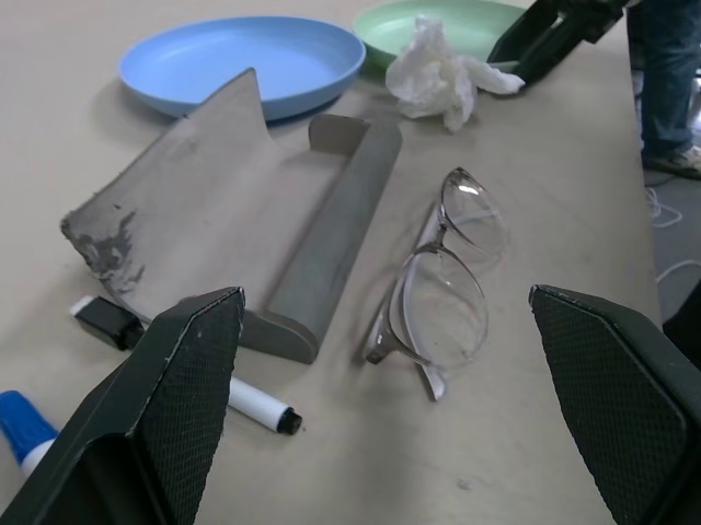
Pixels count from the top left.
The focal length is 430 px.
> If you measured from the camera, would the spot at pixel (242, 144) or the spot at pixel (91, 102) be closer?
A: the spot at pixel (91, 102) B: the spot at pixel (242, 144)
B: the spot at pixel (242, 144)
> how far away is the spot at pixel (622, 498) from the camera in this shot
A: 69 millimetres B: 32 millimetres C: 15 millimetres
A: 69 millimetres
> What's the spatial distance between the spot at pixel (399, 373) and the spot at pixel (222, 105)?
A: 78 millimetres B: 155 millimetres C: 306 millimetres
B: 155 millimetres
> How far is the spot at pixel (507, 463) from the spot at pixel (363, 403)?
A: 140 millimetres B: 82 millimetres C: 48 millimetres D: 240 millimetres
C: 48 millimetres
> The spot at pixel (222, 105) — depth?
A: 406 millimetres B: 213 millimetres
B: 213 millimetres
